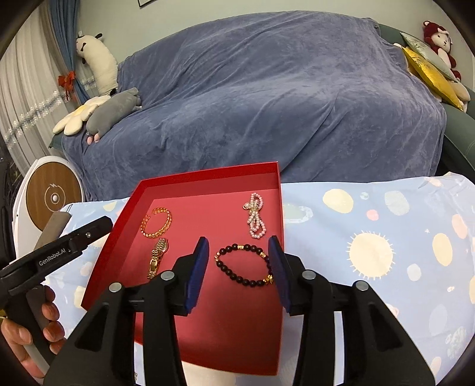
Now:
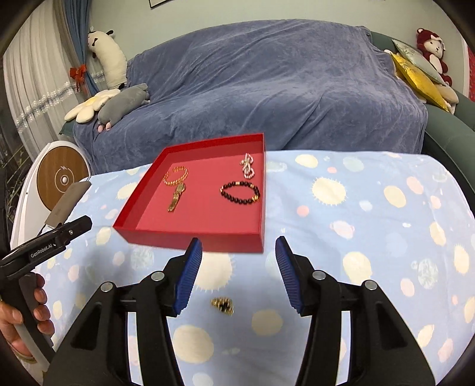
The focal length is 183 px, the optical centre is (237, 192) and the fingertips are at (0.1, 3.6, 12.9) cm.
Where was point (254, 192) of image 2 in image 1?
[267, 266]
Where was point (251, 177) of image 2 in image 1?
[260, 236]
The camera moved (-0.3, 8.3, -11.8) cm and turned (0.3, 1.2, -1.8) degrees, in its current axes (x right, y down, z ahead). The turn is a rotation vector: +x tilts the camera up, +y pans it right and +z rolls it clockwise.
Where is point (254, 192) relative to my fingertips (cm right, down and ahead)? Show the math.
Match in image 1: (267, 266)
Lens distortion: small
Corrected for the turn = (267, 266) rotated by (-0.3, -1.2, 1.8) degrees = (261, 268)
Shift in y = 268 − 192 = 76 px
Pixels from centre = 268 − 192 = 76 px
Depth = (focal length × move down − pixels from centre × move ahead) ÷ shift = (183 × 8.3 − 76 × (-11.8)) ÷ 76 = (1518.9 − (-896.8)) ÷ 76 = 2415.7 ÷ 76 = 31.8 cm
Right of the camera = (x − centre x) × depth ÷ focal length = (254 − 237) × 31.8 ÷ 183 = 3.0 cm
Down from the camera = (y − centre y) × depth ÷ focal length = (192 − 192) × 31.8 ÷ 183 = 0.0 cm
From the fingertips = (right, down, depth) − fingertips = (3.0, 0.0, 31.8) − (0.1, 3.6, 12.9) = (2.9, -3.6, 18.9) cm
Would closing now pinch that exact spot? no
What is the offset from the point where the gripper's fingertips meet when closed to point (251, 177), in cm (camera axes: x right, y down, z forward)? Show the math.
Match in image 1: (260, 236)
Lens distortion: small
Corrected for the turn = (260, 236) rotated by (-0.3, -1.2, 1.8) degrees = (255, 238)
Shift in y = 238 − 177 = 61 px
Pixels from centre = 238 − 192 = 46 px
Depth = (focal length × move down − pixels from centre × move ahead) ÷ shift = (183 × 8.3 − 46 × (-11.8)) ÷ 61 = (1518.9 − (-542.8)) ÷ 61 = 2061.7 ÷ 61 = 33.8 cm
Right of the camera ≈ 2.5 cm
Down from the camera ≈ -2.9 cm
From the fingertips = (right, down, depth) − fingertips = (2.5, -2.9, 33.8) − (0.1, 3.6, 12.9) = (2.4, -6.5, 20.9) cm
Would closing now pinch that exact spot? no
